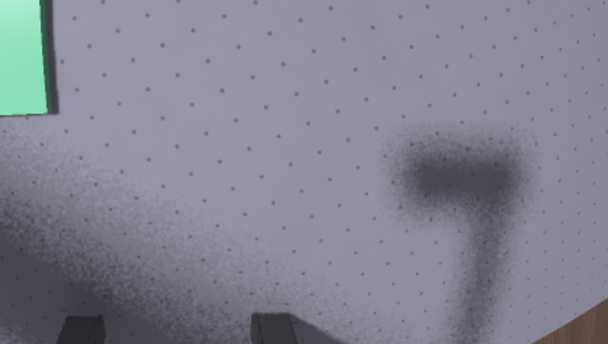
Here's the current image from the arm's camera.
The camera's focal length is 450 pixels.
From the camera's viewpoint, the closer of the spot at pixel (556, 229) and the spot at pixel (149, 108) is the spot at pixel (149, 108).
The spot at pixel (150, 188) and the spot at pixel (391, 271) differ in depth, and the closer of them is the spot at pixel (150, 188).
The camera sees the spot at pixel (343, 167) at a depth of 15.9 centimeters.
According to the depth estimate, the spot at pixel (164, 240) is 15.7 centimeters from the camera.
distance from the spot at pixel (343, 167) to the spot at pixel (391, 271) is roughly 5.1 centimeters
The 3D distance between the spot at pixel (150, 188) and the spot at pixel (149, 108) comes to 2.9 centimeters.
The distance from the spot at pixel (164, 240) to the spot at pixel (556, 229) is 17.3 centimeters.
